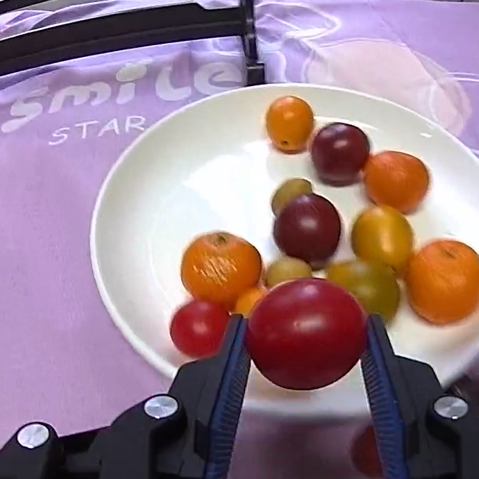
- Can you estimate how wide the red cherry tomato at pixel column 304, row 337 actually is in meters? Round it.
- 0.03 metres.
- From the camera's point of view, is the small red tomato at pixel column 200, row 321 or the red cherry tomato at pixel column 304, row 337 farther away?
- The small red tomato.
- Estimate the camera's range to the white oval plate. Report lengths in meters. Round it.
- 0.29 metres.
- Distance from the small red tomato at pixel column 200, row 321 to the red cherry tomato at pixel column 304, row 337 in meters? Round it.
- 0.10 metres.
